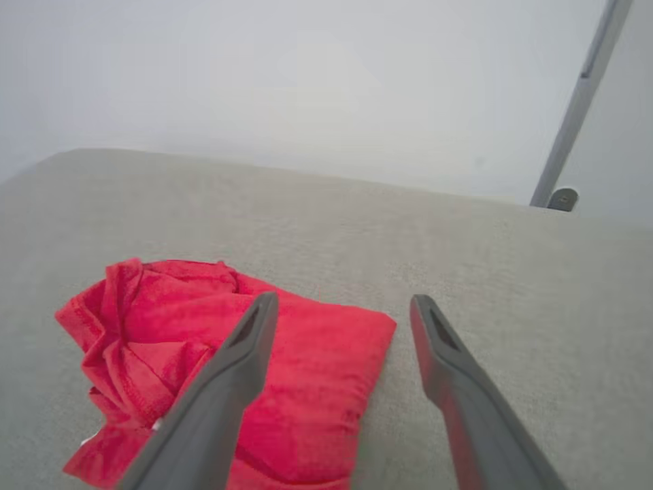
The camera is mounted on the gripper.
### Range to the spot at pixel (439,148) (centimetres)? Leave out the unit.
58.4

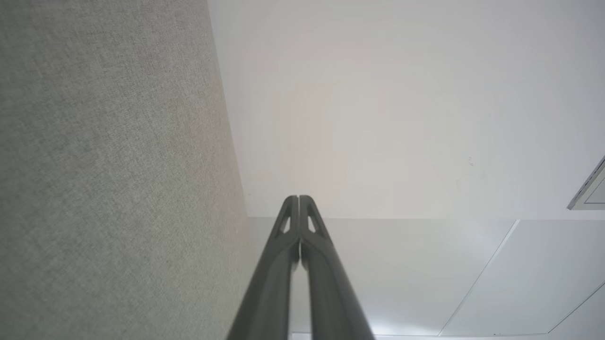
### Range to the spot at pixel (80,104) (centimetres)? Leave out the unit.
12.8

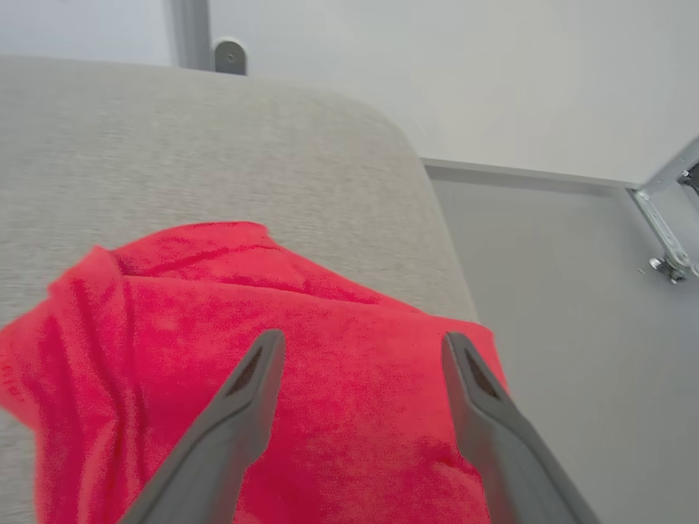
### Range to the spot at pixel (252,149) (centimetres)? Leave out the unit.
31.2

